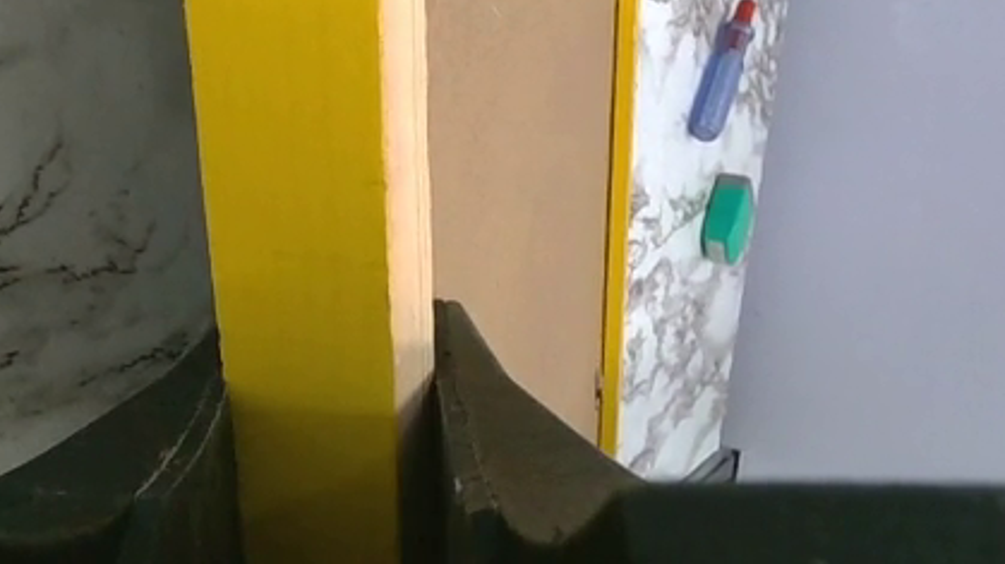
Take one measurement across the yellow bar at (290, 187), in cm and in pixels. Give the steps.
Physical span ≈ 2.3 cm
Opposite edges: (204, 191), (425, 182)
Span in pixels = √((425 − 204)² + (191 − 182)²) = 221 px
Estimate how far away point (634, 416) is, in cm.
55.5
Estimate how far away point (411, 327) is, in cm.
10.4
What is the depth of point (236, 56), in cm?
9.3
